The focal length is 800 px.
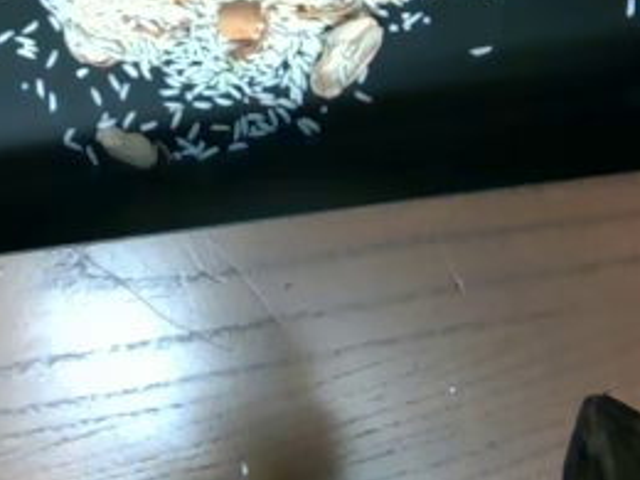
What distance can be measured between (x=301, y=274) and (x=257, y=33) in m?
0.09

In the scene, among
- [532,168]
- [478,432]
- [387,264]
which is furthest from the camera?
[478,432]

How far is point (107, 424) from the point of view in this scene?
0.977 ft

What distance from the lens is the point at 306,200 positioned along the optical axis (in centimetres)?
24.2

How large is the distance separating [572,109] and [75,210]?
6.36 inches

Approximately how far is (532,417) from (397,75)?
0.14m

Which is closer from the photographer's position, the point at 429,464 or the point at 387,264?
the point at 387,264

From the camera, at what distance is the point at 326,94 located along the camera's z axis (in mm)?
257

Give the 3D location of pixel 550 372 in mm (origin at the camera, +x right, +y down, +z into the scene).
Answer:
(79, 46, 309)

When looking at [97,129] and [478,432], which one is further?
[478,432]

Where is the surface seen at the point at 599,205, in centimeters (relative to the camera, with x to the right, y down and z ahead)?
(9.0, -1.2, 28.6)

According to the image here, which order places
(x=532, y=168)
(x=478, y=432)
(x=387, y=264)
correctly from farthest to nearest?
(x=478, y=432) > (x=387, y=264) > (x=532, y=168)

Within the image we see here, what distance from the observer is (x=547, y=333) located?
30.3cm

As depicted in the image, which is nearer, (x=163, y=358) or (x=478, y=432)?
(x=163, y=358)

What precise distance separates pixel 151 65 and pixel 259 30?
3.6 centimetres

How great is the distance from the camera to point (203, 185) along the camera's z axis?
0.26m

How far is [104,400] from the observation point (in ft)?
0.96

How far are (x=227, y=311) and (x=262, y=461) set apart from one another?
0.06m

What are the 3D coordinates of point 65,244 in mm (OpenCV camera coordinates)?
(-75, 2, 228)

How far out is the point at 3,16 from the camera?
235 mm

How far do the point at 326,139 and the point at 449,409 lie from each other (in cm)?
11.4

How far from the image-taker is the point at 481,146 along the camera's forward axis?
0.869 feet

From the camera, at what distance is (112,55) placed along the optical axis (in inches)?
9.55
